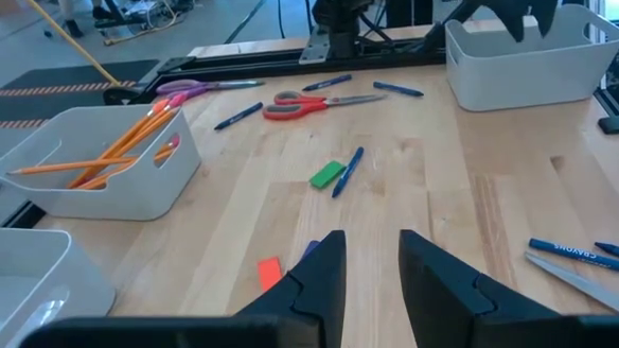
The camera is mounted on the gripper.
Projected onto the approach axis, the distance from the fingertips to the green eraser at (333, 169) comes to 309 mm.
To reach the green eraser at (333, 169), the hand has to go left.
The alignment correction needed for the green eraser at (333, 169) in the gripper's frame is 22 mm to the left and 68 mm down.
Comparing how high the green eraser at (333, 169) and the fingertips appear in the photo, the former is higher.
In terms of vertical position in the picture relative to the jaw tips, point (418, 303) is further down.
